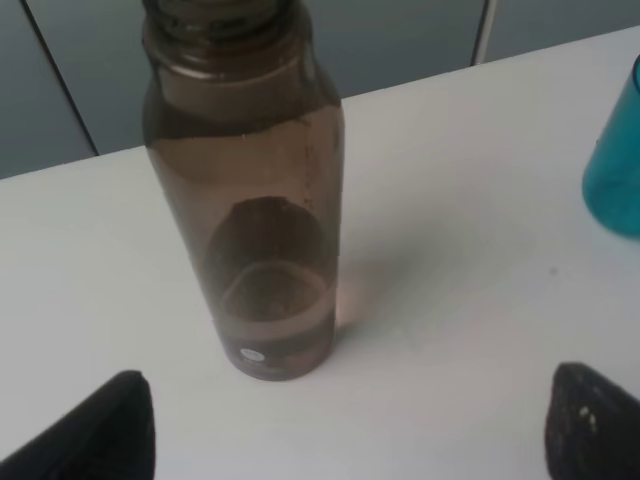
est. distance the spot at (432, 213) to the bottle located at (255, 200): 199 millimetres
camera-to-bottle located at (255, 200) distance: 189 millimetres
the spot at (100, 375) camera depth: 308 millimetres
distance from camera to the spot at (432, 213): 368 millimetres
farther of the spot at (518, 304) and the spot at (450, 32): the spot at (450, 32)
